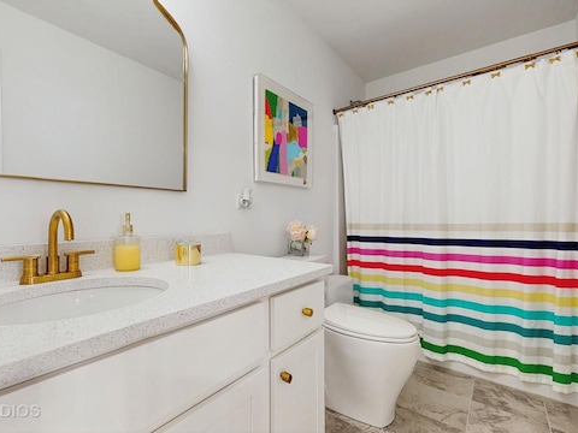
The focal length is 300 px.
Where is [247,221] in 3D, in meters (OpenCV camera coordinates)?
(-0.23, 0.03, 1.58)

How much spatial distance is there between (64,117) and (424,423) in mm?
2013

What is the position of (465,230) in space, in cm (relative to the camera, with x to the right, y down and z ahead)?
(108, 9, 199)

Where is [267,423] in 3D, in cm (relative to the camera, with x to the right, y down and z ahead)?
(-6, 57, 80)

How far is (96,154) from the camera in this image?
3.11 feet

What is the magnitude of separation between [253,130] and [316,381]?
1.23 m

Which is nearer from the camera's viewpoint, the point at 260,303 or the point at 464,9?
the point at 260,303

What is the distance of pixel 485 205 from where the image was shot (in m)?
1.94

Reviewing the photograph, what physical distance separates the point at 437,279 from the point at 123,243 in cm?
190

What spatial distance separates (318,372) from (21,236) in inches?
40.6

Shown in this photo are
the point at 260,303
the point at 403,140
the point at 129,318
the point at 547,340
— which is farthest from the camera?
the point at 403,140

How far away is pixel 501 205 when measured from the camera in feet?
6.28

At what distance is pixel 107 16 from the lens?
3.24 feet

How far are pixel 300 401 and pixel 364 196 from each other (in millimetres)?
1682

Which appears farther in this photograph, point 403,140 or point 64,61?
point 403,140

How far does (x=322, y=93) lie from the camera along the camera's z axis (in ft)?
7.60

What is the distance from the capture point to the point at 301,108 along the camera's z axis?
2.02 meters

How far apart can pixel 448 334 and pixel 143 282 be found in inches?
77.4

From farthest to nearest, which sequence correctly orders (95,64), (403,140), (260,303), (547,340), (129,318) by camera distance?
(403,140), (547,340), (95,64), (260,303), (129,318)

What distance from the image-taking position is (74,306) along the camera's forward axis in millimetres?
762

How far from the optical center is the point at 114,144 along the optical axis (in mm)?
1003

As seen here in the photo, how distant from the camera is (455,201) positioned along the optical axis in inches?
79.6

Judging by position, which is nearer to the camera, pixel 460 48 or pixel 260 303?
pixel 260 303
